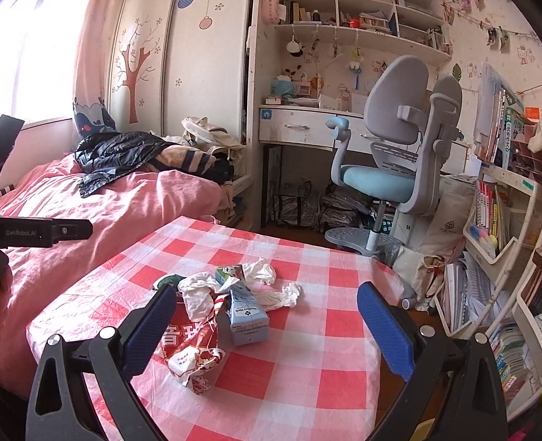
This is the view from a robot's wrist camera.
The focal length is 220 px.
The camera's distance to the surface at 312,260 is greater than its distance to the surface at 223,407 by 261 millimetres.
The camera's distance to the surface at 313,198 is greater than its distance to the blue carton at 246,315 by 1246 millimetres.
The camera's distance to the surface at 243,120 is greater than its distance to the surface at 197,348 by 951 millimetres.
